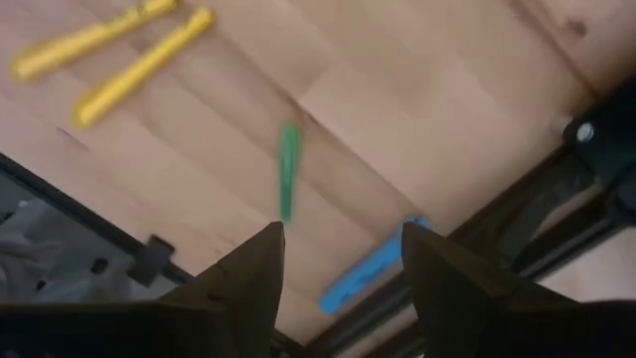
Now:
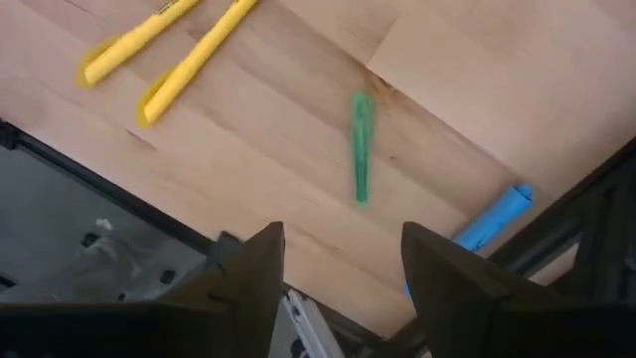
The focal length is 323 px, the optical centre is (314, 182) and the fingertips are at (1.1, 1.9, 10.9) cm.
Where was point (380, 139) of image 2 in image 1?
[305, 166]
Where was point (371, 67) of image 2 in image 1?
[301, 103]
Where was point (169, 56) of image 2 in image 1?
[112, 66]
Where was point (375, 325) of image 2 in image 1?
[293, 332]
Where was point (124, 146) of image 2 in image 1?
[56, 143]
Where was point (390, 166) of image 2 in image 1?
[312, 190]
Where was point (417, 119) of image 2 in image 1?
[339, 152]
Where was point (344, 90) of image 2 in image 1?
[276, 120]
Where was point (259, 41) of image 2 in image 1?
[203, 66]
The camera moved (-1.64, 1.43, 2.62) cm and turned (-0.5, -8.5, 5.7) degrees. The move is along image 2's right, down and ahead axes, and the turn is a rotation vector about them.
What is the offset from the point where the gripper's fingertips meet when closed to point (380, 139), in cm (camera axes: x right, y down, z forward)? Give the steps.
Same point in image 1: (305, 166)
Lens distortion: small
Without the rotation = (305, 166) rotated by (0.5, 8.5, -5.7) degrees = (351, 162)
Parallax in x = 351 - 380 = -29 px
Pixels from centre = 351 - 314 = 37 px
Depth = (focal length × move right - pixels from centre × move ahead) / parallax = (323 × (-1.64) - 37 × 2.62) / (-29) = (-529.72 - 96.94) / (-29) = -626.66 / (-29) = 21.6 cm
Right of the camera = (x - centre x) × depth / focal length = (380 - 314) × 21.6 / 323 = 4.4 cm
Down from the camera = (y - centre y) × depth / focal length = (139 - 182) × 21.6 / 323 = -2.9 cm
Offset = (right, down, depth) - fingertips = (4.4, -2.9, 21.6) - (1.1, 1.9, 10.9) = (3.3, -4.8, 10.7) cm
Between the fingers? no
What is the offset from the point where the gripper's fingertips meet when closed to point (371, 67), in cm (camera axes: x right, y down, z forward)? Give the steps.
Same point in image 1: (301, 103)
Lens distortion: small
Without the rotation = (301, 103) rotated by (0.5, 8.5, -5.7) degrees = (341, 99)
Parallax in y = 99 - 67 = 32 px
Pixels from centre = 99 - 182 = -83 px
Depth = (focal length × move down - pixels from centre × move ahead) / parallax = (323 × 1.43 - (-83) × 2.62) / 32 = (461.89 - (-217.46)) / 32 = 679.35 / 32 = 21.2 cm
Right of the camera = (x - centre x) × depth / focal length = (371 - 314) × 21.2 / 323 = 3.7 cm
Down from the camera = (y - centre y) × depth / focal length = (67 - 182) × 21.2 / 323 = -7.5 cm
Offset = (right, down, depth) - fingertips = (3.7, -7.5, 21.2) - (1.1, 1.9, 10.9) = (2.6, -9.4, 10.3) cm
Between the fingers? no
